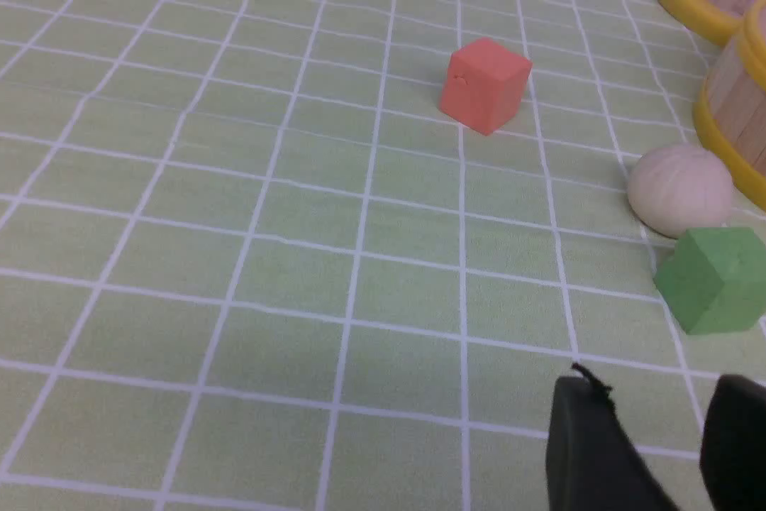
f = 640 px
Prompt: open gripper how much for the green block? No need to be exact.
Response: 0.05 m, roughly.

Prompt: At what distance from the camera does the green block appear? No need to be exact.
Response: 0.27 m from the camera.

